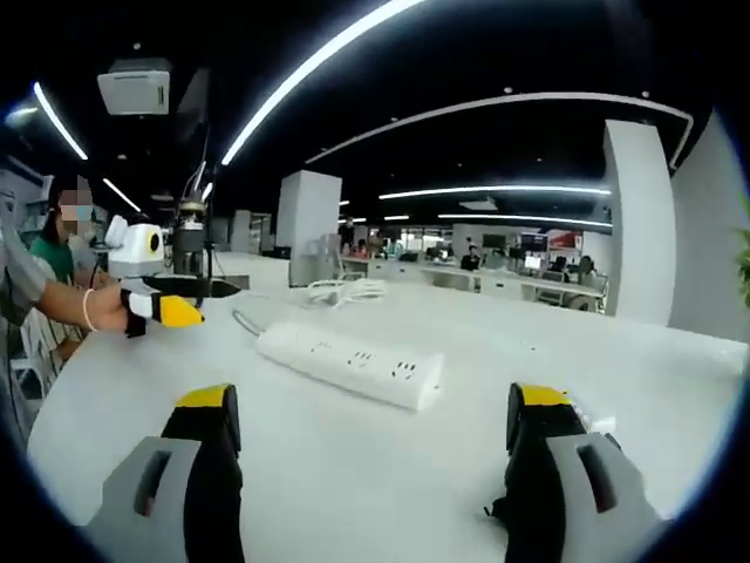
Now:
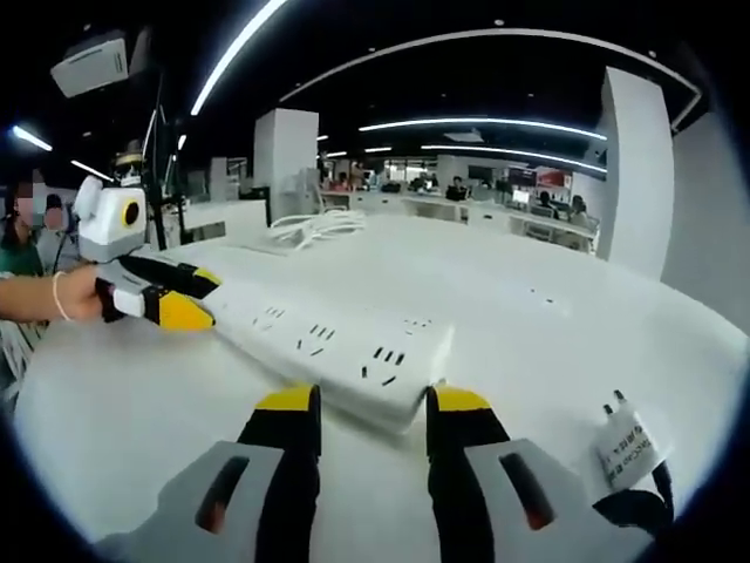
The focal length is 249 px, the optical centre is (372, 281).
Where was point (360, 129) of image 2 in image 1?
[380, 197]
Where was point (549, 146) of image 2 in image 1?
[558, 208]
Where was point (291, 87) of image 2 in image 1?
[316, 151]
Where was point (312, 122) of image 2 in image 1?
[335, 187]
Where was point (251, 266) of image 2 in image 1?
[295, 317]
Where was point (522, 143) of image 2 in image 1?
[533, 208]
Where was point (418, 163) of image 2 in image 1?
[435, 232]
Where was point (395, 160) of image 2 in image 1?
[413, 228]
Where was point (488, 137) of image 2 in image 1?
[501, 205]
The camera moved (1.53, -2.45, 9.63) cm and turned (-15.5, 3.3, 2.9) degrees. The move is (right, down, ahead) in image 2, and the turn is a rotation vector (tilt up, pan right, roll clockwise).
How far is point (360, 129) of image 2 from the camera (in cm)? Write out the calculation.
Same point in image 1: (380, 197)
Lens distortion: too large to triangulate
Estimated depth ≈ 445.0 cm
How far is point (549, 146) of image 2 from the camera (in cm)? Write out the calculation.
Same point in image 1: (558, 208)
Lens distortion: too large to triangulate
Estimated depth ≈ 335.4 cm
